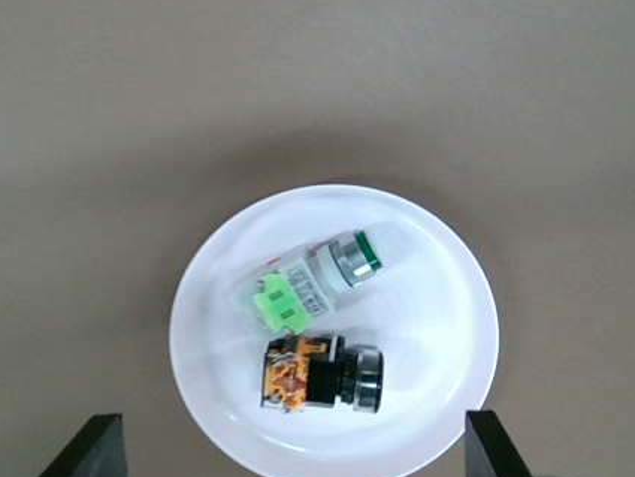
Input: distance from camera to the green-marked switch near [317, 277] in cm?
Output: 31.0 centimetres
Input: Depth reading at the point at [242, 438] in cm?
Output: 35.2 centimetres
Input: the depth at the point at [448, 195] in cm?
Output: 32.5 centimetres
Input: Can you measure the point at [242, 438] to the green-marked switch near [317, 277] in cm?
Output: 11.7 centimetres
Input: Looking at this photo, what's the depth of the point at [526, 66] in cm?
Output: 30.6 centimetres
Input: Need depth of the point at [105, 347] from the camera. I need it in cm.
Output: 35.2 centimetres
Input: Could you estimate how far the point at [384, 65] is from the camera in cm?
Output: 30.7 centimetres
